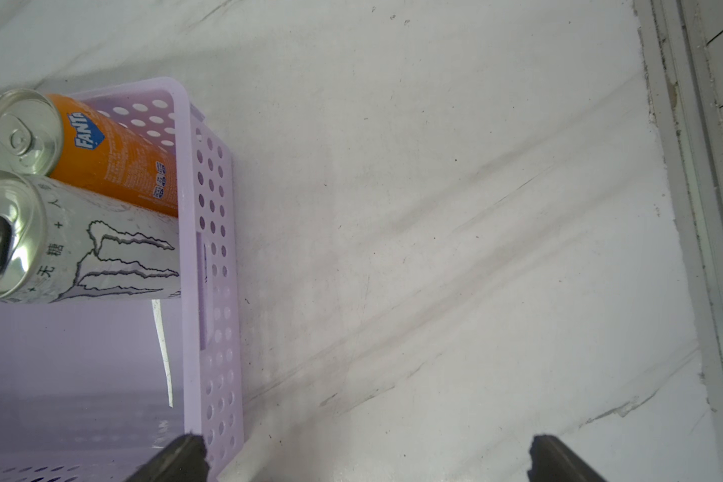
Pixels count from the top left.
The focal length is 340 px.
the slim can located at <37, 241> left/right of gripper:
Left
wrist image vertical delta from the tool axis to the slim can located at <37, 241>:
Up 30 mm
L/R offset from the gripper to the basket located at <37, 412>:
Left 292 mm
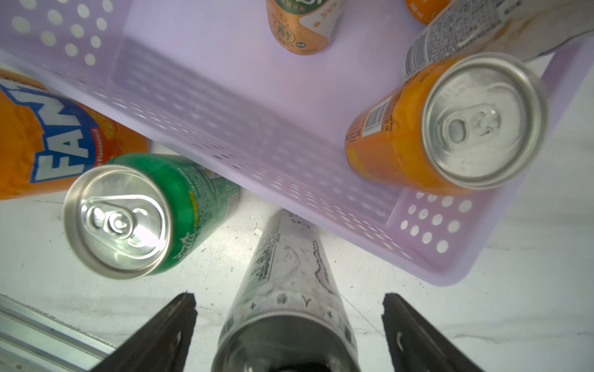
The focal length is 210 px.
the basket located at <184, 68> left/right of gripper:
Left
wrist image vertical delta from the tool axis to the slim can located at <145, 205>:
Up 34 mm
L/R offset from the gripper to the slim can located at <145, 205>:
Left 72 mm
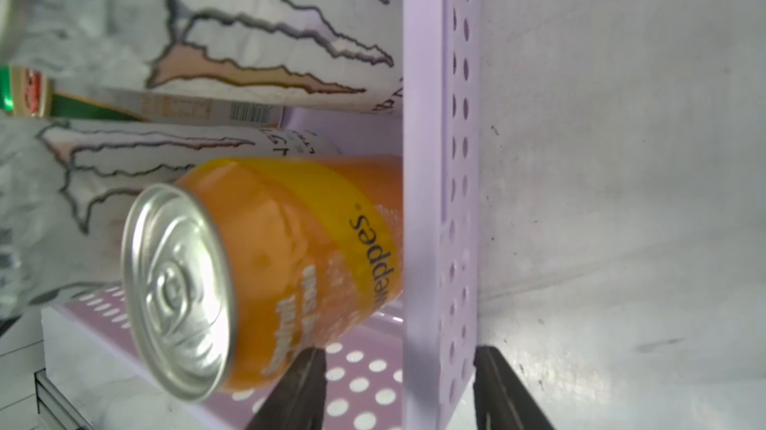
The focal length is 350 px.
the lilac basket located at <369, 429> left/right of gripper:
Left
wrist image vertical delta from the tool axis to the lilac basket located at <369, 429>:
Down 59 mm
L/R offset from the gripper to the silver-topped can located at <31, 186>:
Left 102 mm
